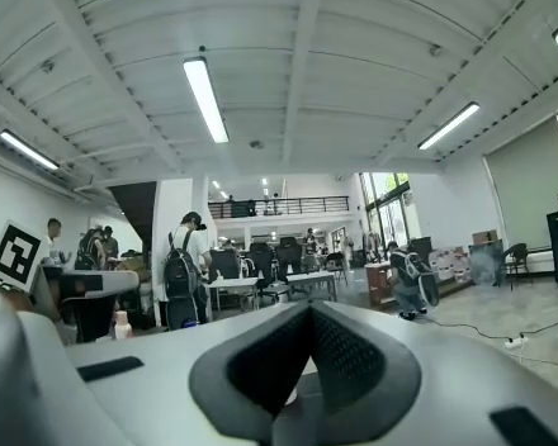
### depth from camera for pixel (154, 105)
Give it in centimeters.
212.3 centimeters or so.

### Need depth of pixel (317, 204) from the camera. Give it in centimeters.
I'd say 666.1 centimeters.

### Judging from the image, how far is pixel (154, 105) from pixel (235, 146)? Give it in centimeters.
The distance is about 148.5 centimeters.

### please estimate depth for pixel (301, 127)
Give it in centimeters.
It's roughly 278.7 centimeters from the lens.

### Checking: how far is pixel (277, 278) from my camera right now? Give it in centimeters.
The camera is 388.7 centimeters from pixel (277, 278).

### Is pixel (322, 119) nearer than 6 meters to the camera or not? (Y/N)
Y

